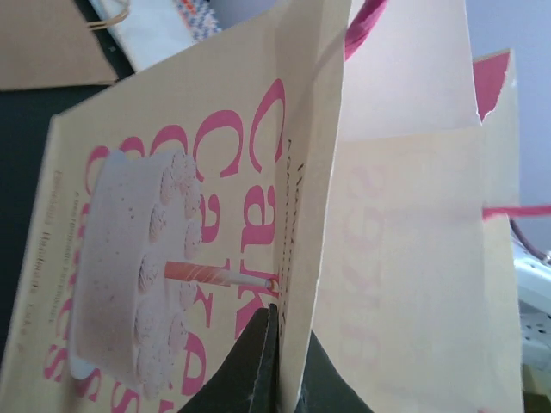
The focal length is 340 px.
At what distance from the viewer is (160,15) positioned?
59.3cm

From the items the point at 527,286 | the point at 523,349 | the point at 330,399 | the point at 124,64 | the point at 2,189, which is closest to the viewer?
the point at 330,399

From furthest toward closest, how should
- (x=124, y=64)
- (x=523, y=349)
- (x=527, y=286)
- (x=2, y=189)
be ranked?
1. (x=124, y=64)
2. (x=523, y=349)
3. (x=527, y=286)
4. (x=2, y=189)

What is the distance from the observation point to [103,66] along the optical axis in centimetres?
48.1

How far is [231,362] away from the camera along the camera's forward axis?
2.48 inches

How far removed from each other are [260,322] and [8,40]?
0.499 meters

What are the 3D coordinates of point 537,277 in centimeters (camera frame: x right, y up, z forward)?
(28.9, -7.7, 37.0)

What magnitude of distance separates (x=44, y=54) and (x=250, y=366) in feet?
1.683

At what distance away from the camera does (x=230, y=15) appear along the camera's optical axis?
0.811m

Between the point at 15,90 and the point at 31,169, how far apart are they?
10.5cm

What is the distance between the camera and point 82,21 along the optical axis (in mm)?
477

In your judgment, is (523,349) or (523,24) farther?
(523,24)

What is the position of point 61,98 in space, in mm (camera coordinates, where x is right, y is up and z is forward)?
(-275, 140, 427)

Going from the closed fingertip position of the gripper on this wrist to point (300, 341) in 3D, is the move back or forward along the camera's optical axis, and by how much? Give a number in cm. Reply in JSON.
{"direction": "back", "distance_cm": 2.6}

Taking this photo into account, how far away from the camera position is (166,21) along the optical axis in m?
0.599

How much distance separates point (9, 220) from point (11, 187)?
0.125 ft

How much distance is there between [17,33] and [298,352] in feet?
1.720

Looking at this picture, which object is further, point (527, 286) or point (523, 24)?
point (523, 24)

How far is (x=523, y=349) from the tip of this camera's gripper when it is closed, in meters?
0.477

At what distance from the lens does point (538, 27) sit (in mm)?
557

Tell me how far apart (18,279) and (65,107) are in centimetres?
22.7

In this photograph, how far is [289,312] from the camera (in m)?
0.076

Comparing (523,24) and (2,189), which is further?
(523,24)

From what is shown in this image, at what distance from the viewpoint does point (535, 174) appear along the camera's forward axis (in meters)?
0.624

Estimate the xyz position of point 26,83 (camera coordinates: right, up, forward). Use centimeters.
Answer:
(-29.7, 14.9, 39.5)

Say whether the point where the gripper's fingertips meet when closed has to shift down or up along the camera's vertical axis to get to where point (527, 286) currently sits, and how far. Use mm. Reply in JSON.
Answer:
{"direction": "down", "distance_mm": 54}

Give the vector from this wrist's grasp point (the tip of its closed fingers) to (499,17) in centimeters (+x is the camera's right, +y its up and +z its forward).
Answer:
(38.3, 36.2, 48.0)
